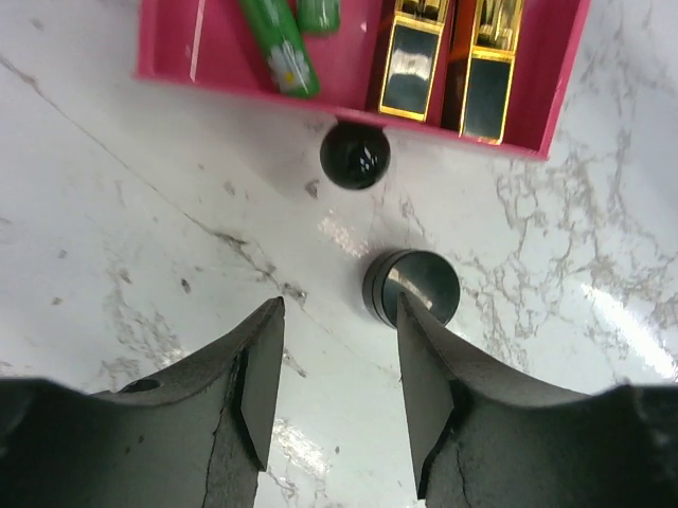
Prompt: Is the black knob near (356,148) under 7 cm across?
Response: Yes.

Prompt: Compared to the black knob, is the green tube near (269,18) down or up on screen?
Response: Up.

